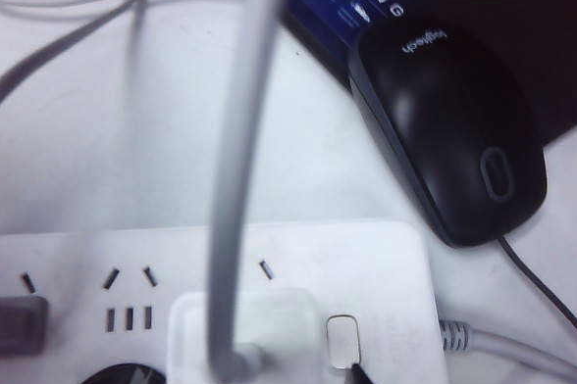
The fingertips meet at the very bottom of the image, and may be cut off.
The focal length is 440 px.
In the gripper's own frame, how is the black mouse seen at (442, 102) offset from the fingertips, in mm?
68 right / 21 up / 111 forward

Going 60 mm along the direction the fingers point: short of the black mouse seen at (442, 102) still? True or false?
true

